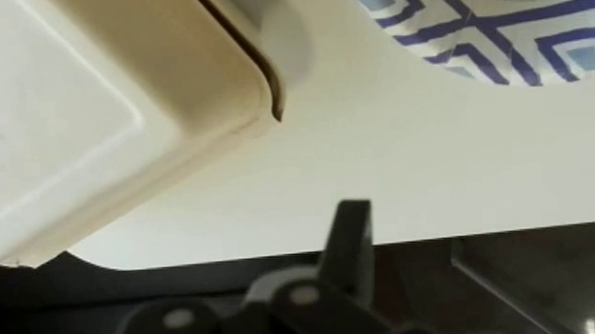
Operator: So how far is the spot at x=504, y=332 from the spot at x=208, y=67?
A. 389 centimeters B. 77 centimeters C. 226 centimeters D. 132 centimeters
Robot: D. 132 centimeters
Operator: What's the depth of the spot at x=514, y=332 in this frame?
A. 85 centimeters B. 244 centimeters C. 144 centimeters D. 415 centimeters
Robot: C. 144 centimeters
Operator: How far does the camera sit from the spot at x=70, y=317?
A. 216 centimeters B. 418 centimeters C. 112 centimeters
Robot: C. 112 centimeters
